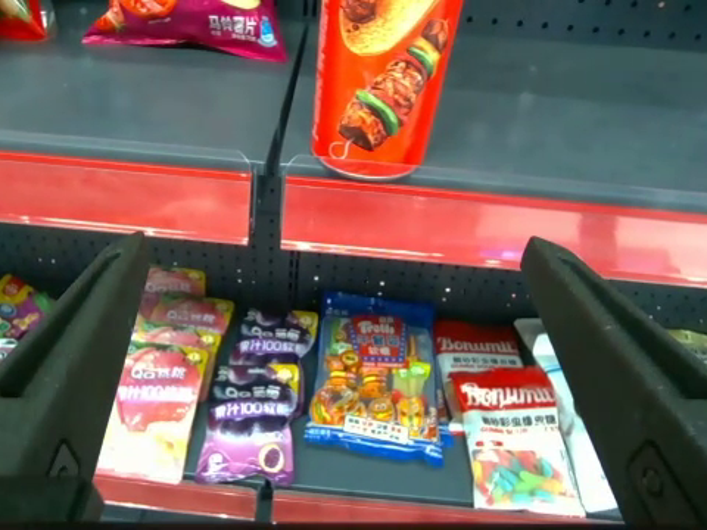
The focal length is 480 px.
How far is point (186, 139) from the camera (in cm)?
27.6
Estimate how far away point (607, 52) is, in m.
0.458
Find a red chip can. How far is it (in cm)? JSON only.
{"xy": [386, 37], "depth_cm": 20.8}
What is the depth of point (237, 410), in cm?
57.4
